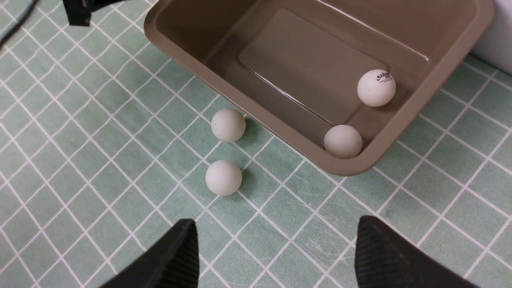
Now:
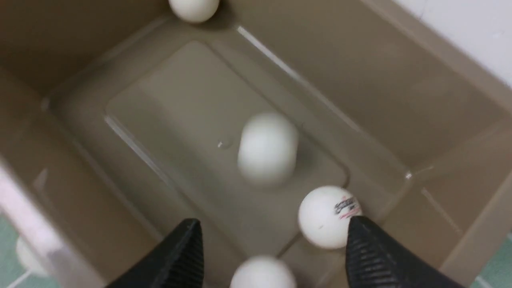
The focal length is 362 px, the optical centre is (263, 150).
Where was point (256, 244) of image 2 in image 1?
[335, 113]
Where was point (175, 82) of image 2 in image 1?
[274, 35]
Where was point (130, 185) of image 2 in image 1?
[260, 94]
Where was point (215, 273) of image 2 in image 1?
[314, 130]
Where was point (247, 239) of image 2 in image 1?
[329, 111]
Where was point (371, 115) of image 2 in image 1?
[397, 26]
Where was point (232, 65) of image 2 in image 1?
[306, 18]
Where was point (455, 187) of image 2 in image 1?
[444, 49]
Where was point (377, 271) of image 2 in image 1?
on the gripper
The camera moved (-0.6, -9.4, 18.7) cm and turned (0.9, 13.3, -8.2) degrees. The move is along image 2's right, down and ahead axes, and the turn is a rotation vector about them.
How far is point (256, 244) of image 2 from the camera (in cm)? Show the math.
In image 1: (335, 113)
Lens distortion: small
Without the rotation = (335, 113) rotated by (-0.9, -13.3, 8.2) degrees = (254, 124)
Shift in y = 124 - 244 = -120 px
Pixels from centre = 124 - 150 = -26 px
Depth = (focal length × move down - pixels from centre × move ahead) / shift = (362 × (-9.4) - (-26) × 18.7) / (-120) = (-3402.8 - (-486.2)) / (-120) = -2916.6 / (-120) = 24.3 cm
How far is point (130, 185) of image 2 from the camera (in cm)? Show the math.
In image 1: (260, 94)
Lens distortion: small
Without the rotation = (260, 94) rotated by (-0.9, -13.3, 8.2) degrees = (183, 92)
Shift in y = 92 - 185 = -93 px
Pixels from centre = 92 - 150 = -58 px
Depth = (focal length × move down - pixels from centre × move ahead) / shift = (362 × (-9.4) - (-58) × 18.7) / (-93) = (-3402.8 - (-1084.6)) / (-93) = -2318.2 / (-93) = 24.9 cm
